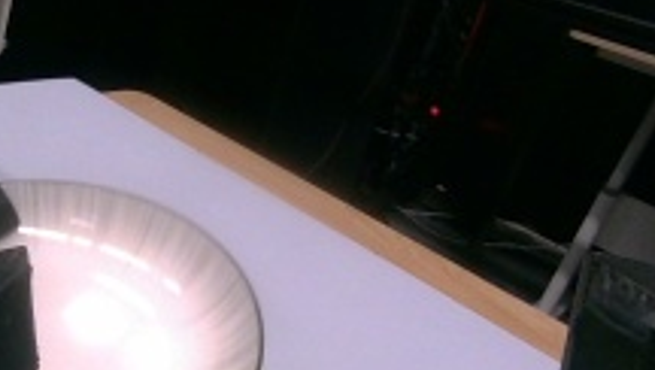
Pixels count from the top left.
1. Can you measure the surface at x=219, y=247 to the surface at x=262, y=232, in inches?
around 9 inches
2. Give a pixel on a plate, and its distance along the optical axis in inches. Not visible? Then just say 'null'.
x=107, y=332, 11 inches
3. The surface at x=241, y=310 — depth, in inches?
around 11 inches
